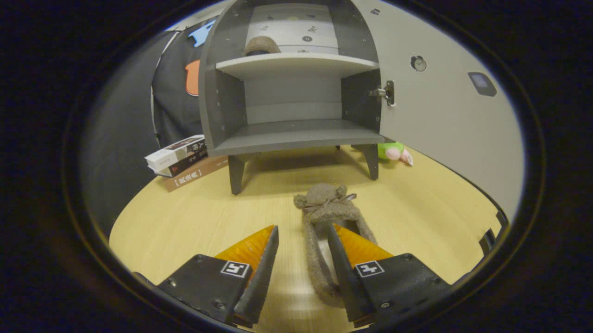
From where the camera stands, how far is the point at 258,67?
259mm

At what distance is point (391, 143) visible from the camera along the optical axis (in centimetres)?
37.2

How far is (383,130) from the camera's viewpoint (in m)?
0.265

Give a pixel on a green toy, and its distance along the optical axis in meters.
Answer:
(394, 151), 0.365 meters

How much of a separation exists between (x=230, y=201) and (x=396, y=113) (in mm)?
410

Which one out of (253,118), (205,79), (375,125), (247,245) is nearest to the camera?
(247,245)

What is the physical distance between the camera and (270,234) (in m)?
0.127

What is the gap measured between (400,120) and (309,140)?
0.585ft

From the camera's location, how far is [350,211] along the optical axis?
177mm

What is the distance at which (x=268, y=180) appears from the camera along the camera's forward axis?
38.7cm

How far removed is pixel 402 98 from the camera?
0.612 ft

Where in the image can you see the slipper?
(326,211)

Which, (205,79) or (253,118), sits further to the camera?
(253,118)

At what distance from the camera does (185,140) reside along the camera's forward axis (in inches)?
18.00

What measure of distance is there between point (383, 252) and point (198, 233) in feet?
0.999

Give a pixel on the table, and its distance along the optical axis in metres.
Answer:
[185,222], 0.234 metres

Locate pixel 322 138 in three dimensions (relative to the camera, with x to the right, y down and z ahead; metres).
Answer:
(0.040, -0.064, 0.275)

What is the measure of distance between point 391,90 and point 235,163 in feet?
1.227

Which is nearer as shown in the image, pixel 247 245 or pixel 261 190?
pixel 247 245

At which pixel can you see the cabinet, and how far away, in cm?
(222, 110), 28.2 cm

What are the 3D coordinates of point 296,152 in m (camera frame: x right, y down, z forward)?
(-0.015, -0.066, 0.540)

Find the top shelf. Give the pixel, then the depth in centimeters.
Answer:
(296, 64), 26.5 centimeters
